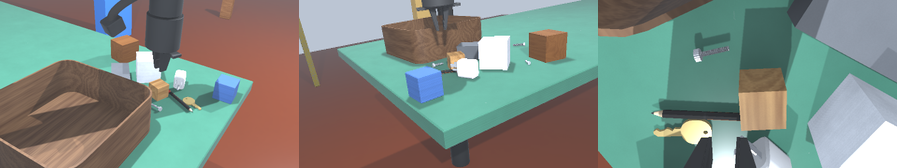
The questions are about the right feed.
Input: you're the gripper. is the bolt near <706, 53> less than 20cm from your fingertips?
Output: yes
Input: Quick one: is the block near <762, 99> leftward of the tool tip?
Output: no
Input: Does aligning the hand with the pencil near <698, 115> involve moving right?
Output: no
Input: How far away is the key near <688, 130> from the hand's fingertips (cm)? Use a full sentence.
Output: The separation between the fingertips and the key near <688, 130> measures 10.8cm.
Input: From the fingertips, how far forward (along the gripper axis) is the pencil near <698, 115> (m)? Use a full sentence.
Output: The fingertips would draw even with the pencil near <698, 115> after a forward move of 0.077m.
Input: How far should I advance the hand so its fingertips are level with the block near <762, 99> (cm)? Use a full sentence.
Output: Moving straight along its axis, the tool tip reaches the level of the block near <762, 99> after 5.2cm.
